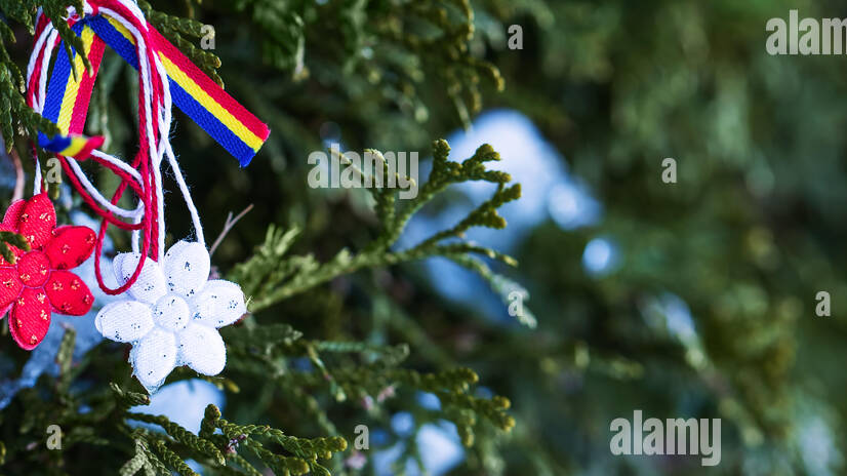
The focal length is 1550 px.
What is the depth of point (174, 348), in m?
0.241
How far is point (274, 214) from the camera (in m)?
0.334
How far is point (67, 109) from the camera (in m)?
0.252
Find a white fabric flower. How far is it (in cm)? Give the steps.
Position in the image: (171, 313)
Edge pixels: (131, 367), (208, 253)
Span in pixels = sqrt((208 - 131)^2 + (367 - 253)^2) = 138 px
Actual span ≈ 2.1 cm
Distance from the camera = focal length * actual span / span in pixels = 1550 * 2.1 / 138 = 23.6 cm
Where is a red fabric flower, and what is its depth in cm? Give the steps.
Position in the image: (31, 273)
Edge pixels: (11, 336), (51, 202)
Span in pixels = sqrt((51 - 11)^2 + (336 - 202)^2) = 140 px
Actual span ≈ 2.2 cm
Distance from the camera = focal length * actual span / span in pixels = 1550 * 2.2 / 140 = 24.4 cm
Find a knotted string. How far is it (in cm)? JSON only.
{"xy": [131, 44], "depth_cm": 25.0}
